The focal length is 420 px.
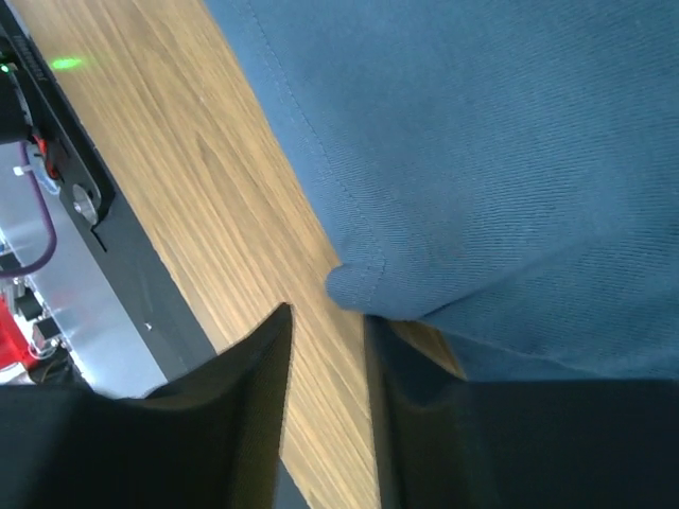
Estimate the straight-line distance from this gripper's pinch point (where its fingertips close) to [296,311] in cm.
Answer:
4.0

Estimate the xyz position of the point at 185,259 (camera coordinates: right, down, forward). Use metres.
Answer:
(-0.090, 0.001, 0.241)

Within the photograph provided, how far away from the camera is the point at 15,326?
839 millimetres

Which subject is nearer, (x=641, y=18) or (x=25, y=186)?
(x=641, y=18)

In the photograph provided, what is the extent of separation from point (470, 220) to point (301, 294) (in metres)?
0.10

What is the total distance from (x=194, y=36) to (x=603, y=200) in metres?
0.15

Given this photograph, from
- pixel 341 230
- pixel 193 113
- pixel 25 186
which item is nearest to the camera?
pixel 341 230

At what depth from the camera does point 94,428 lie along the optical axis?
3.7 centimetres

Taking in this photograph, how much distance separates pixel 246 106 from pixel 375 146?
6.4 cm

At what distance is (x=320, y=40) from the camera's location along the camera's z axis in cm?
11.2

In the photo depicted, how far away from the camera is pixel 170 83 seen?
178 millimetres

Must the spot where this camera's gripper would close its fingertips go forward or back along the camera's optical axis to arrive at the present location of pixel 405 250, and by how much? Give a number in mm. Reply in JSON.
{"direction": "back", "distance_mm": 33}

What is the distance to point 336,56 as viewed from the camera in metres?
0.11

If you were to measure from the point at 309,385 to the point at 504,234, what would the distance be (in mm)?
140

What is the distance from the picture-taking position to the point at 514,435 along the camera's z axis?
1.24 inches

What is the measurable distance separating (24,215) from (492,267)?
555mm

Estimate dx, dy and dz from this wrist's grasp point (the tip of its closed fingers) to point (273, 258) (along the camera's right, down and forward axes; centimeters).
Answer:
(-2.4, -1.9, 3.2)

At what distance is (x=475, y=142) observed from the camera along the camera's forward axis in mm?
94

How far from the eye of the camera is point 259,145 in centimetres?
15.6

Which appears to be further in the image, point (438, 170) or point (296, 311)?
point (296, 311)

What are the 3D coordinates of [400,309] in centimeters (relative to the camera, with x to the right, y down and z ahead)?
(1.7, 1.5, 12.4)

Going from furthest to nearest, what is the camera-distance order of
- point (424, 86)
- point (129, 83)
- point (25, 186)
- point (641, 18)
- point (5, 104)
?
1. point (25, 186)
2. point (5, 104)
3. point (129, 83)
4. point (424, 86)
5. point (641, 18)

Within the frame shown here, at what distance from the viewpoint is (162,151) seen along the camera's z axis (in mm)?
207

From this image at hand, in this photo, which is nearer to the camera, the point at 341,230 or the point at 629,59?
the point at 629,59

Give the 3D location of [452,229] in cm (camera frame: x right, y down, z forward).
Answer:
(2.7, -0.7, 10.3)

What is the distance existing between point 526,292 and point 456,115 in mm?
43

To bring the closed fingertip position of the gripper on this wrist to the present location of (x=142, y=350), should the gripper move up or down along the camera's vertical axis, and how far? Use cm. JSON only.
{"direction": "down", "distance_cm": 6.4}
